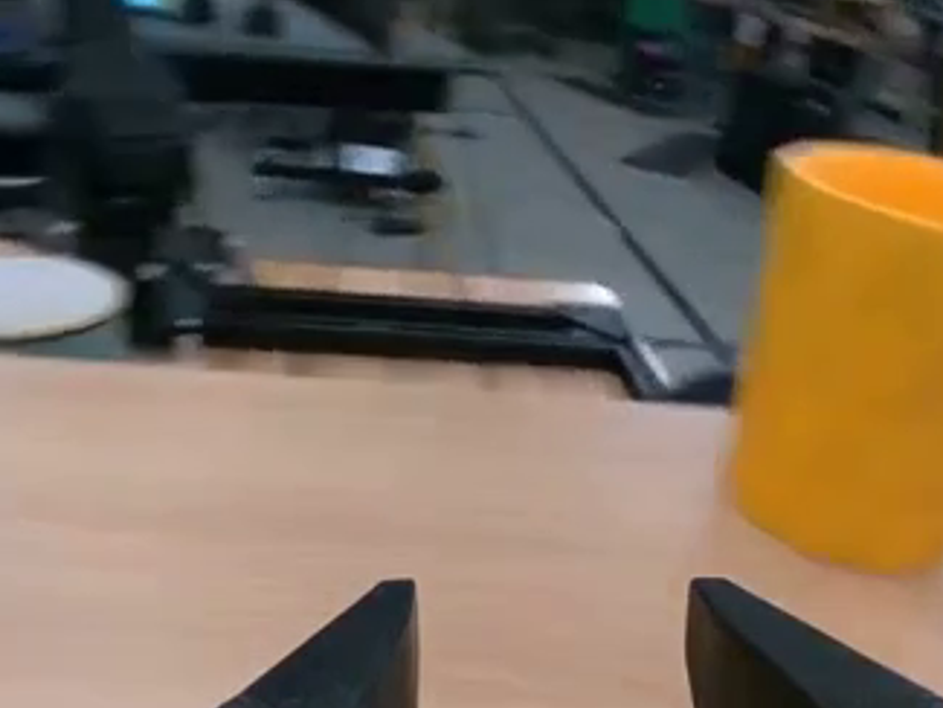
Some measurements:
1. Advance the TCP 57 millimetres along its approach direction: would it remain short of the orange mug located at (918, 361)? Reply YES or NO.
YES.
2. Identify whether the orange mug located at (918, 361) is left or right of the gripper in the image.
Right.
